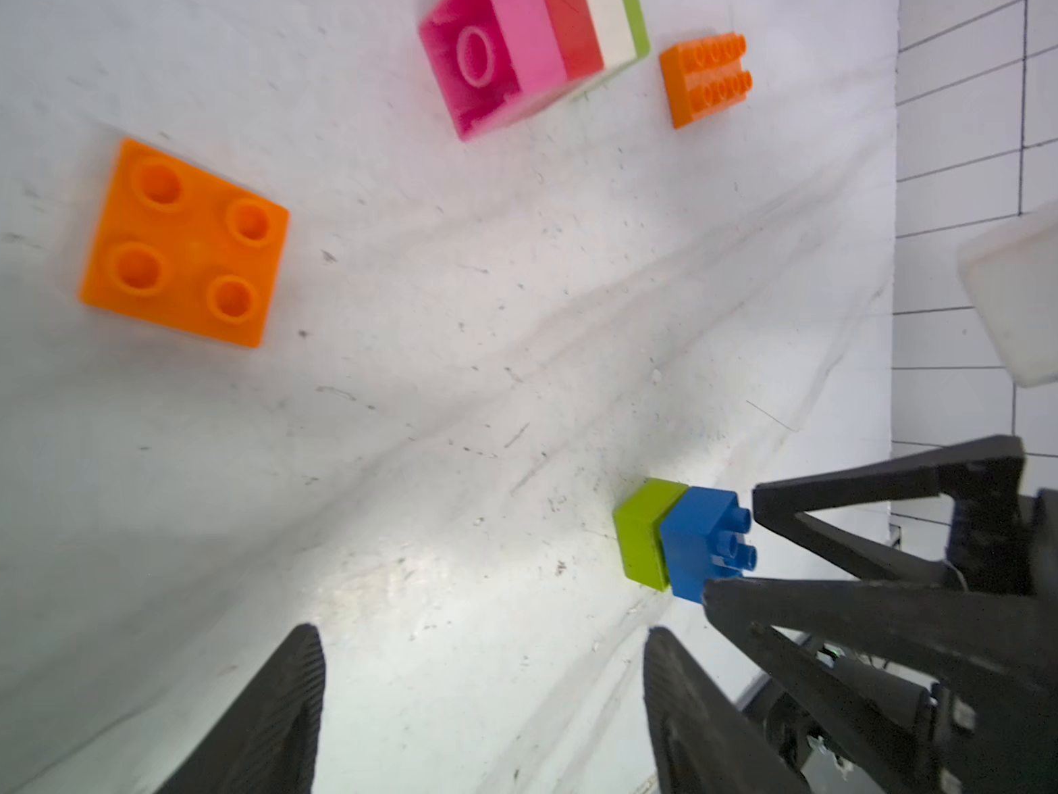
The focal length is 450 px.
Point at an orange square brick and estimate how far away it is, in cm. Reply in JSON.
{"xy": [185, 243], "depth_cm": 9.2}
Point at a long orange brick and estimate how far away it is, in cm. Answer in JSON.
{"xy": [703, 78], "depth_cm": 21.7}
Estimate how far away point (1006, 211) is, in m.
0.459
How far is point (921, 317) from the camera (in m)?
0.513
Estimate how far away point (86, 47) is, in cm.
8.9
